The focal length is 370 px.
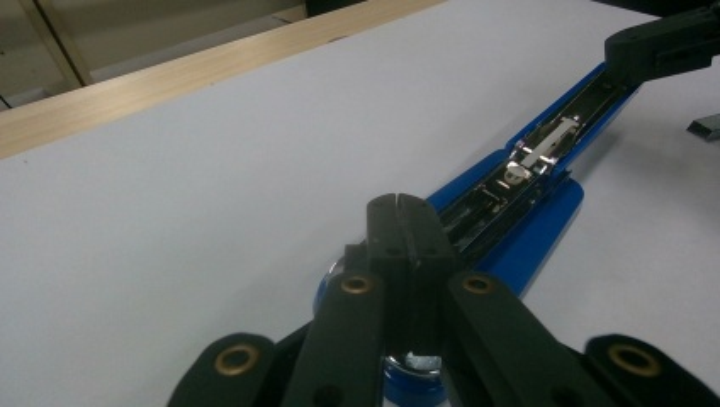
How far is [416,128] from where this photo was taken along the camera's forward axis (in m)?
0.222

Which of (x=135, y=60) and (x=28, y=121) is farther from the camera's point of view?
(x=135, y=60)

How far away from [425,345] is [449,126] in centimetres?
16.8

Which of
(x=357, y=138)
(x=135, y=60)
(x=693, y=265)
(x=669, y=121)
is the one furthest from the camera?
(x=135, y=60)

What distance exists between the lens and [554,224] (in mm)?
158

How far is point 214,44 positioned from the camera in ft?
4.420

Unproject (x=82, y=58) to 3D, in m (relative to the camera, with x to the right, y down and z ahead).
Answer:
(-0.829, -0.434, 1.089)

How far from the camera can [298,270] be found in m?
0.150

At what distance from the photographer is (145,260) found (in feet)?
0.494

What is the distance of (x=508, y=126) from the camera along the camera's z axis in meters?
0.227

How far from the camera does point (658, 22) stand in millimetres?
180

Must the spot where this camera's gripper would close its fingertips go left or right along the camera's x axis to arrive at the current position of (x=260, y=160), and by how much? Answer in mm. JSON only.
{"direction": "left", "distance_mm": 63}

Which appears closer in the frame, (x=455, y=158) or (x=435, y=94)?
(x=455, y=158)

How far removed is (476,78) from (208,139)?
18.9 cm

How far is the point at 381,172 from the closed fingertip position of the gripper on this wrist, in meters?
0.083

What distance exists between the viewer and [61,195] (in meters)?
0.174

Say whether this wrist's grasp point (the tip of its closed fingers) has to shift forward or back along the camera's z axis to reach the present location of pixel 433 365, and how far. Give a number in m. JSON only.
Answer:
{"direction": "back", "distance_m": 0.018}

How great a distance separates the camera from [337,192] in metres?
0.181

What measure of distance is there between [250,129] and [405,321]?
0.168 meters

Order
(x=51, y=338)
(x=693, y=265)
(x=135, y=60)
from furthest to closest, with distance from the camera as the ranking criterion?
(x=135, y=60)
(x=693, y=265)
(x=51, y=338)

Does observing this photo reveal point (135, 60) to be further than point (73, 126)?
Yes

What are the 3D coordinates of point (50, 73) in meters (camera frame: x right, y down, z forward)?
(-0.889, -0.373, 1.048)

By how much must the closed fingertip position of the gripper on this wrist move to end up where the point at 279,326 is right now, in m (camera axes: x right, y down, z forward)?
(-0.039, 0.037, 0.020)

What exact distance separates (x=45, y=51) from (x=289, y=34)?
1072 mm

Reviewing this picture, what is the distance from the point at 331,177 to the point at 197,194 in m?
0.066

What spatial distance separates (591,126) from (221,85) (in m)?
0.220

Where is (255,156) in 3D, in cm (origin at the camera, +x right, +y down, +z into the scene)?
(-5.6, -2.5, 19.8)
